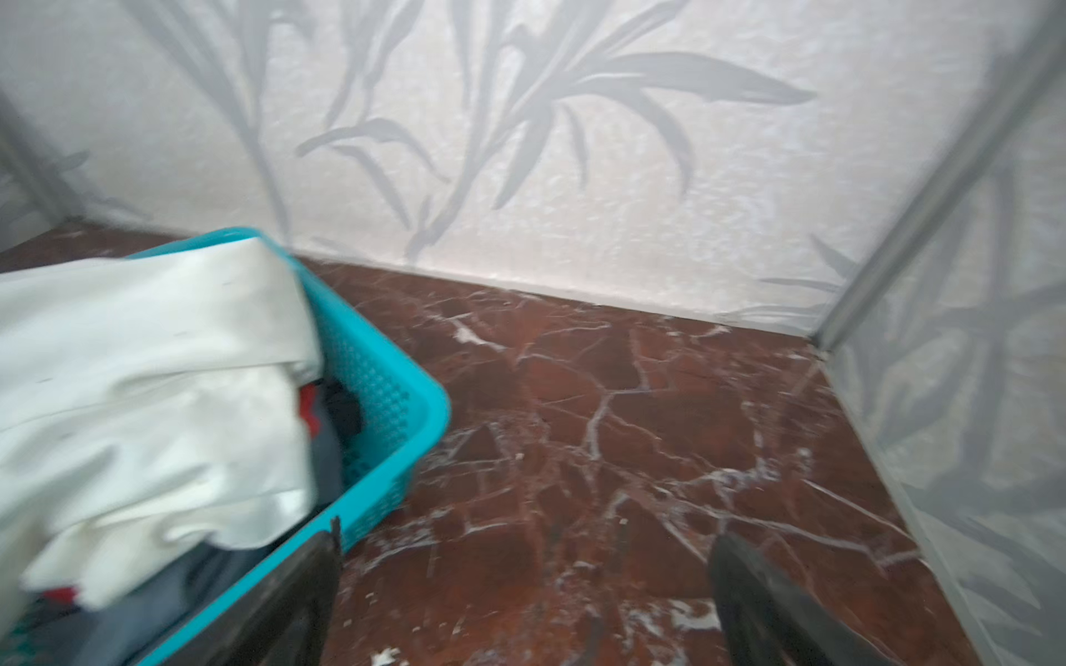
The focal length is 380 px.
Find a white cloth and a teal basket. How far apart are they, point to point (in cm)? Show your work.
White cloth: at (161, 354), depth ~ 20.0 cm
Teal basket: at (405, 405), depth ~ 28.4 cm
Offset across the image ~ 11.2 cm
Depth offset = 28.4 - 20.0 = 8.4 cm
Total distance = sqrt(offset across the image**2 + depth offset**2) = sqrt(11.2**2 + 8.4**2) = 14.0 cm
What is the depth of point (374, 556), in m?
0.285
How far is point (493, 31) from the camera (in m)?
0.394
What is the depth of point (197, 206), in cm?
59.1
